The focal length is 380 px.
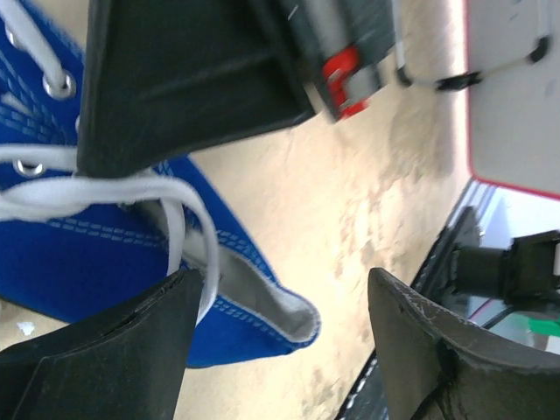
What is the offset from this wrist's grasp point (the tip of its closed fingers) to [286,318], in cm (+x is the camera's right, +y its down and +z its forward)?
(0.2, 2.3, 2.5)

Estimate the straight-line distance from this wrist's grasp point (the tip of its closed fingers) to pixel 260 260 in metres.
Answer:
0.03

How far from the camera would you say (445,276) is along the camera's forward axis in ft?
1.46

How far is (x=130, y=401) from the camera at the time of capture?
0.09 m

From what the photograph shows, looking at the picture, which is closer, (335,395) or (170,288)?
(170,288)

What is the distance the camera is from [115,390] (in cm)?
8.1

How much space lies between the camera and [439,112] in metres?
0.45

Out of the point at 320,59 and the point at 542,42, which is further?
the point at 542,42

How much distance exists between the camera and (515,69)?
364 millimetres

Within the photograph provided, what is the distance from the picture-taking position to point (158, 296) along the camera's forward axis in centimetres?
11.1

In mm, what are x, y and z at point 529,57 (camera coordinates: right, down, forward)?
(236, -144, 339)

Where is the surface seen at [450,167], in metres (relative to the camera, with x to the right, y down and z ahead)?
(0.224, -0.056, 0.481)

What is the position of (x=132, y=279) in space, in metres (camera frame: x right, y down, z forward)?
(-0.059, 0.028, 0.154)

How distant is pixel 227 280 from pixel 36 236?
0.07m

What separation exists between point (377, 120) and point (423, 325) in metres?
0.29

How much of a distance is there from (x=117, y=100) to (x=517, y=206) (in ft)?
2.48

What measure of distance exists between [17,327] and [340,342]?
0.776 feet

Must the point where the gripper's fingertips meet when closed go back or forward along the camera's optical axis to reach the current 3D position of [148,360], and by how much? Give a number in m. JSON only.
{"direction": "back", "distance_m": 0.050}

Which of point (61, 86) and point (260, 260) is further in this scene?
point (260, 260)

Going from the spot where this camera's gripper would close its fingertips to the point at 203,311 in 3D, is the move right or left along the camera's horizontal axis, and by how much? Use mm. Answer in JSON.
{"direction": "left", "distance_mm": 34}

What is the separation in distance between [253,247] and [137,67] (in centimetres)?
8.9

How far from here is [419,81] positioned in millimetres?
409

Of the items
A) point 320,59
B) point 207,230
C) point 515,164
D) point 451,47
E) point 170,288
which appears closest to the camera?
point 320,59

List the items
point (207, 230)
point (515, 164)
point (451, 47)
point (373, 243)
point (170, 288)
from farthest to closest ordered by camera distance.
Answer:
point (451, 47)
point (515, 164)
point (373, 243)
point (207, 230)
point (170, 288)

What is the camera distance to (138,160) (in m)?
0.13

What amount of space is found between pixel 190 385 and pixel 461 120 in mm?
470

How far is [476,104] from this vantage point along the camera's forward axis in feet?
1.44
